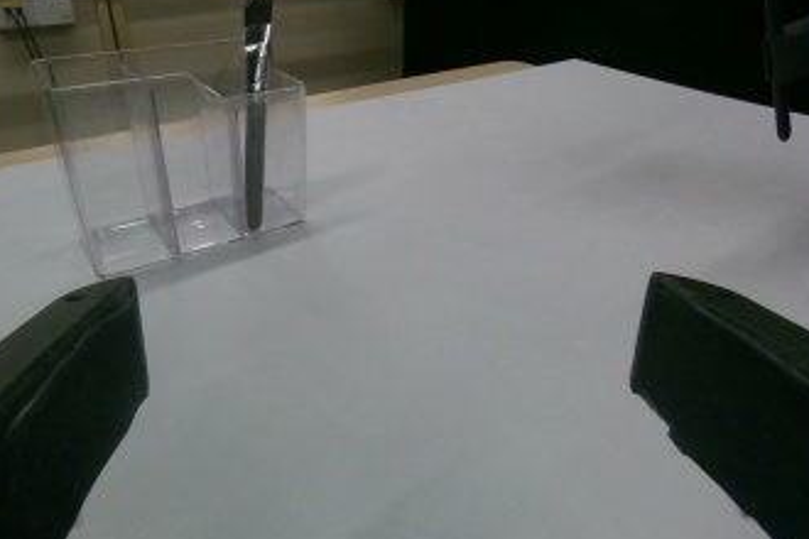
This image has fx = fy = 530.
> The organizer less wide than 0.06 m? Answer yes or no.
No
